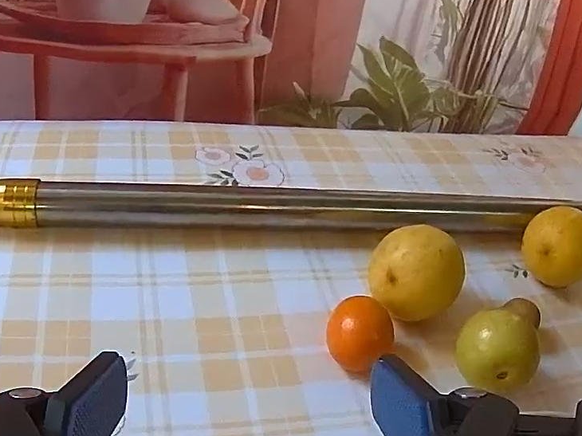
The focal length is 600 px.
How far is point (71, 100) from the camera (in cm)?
77.4
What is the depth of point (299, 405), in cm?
28.9
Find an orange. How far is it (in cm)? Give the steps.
Location: (360, 330)
Endpoints: (332, 356), (384, 308)
Size in the image = √((384 − 332)² + (356 − 308)²) = 71 px
True size ≈ 3.7 cm
Distance = focal length × true size ÷ size in the image = 600 × 3.7 ÷ 71 = 31.3 cm
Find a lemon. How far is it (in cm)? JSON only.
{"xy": [418, 261], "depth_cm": 31.2}
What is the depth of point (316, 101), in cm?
81.7
